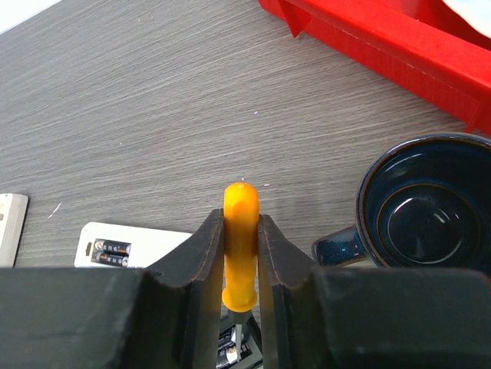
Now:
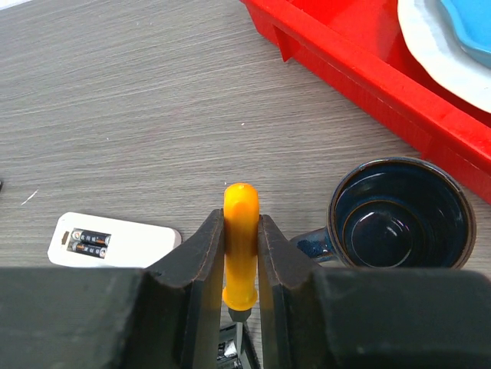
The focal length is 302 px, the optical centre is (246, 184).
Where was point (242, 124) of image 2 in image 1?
[255, 113]
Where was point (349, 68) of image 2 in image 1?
[368, 32]
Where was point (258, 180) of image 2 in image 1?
[277, 172]
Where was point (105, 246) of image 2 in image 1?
[127, 255]
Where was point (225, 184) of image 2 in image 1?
[243, 179]
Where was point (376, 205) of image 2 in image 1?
[414, 190]
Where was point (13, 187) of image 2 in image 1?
[39, 201]
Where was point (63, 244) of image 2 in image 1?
[87, 255]
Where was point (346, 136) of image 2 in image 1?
[372, 113]
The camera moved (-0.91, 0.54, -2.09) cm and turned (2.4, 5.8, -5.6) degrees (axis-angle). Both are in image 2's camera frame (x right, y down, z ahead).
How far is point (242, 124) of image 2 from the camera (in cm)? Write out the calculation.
In image 1: (255, 113)
Lens distortion: small
Corrected for the turn = (255, 113) rotated by (-2.4, -5.8, 5.6) degrees = (231, 126)
Disparity in x = 231 − 242 = -11 px
Pixels from centre = 231 − 246 = -15 px
Depth = (focal length × move right − pixels from centre × move ahead) / disparity = (302 × (-0.91) − (-15) × (-2.09)) / (-11) = (-274.82 − 31.35) / (-11) = -306.17 / (-11) = 27.8 cm
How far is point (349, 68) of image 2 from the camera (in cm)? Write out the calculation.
In image 1: (368, 32)
Lens distortion: small
Corrected for the turn = (368, 32) rotated by (-2.4, -5.8, 5.6) degrees = (345, 63)
Disparity in y = 63 − 68 = -5 px, too small to triangulate
Depth ≈ 17.5 cm
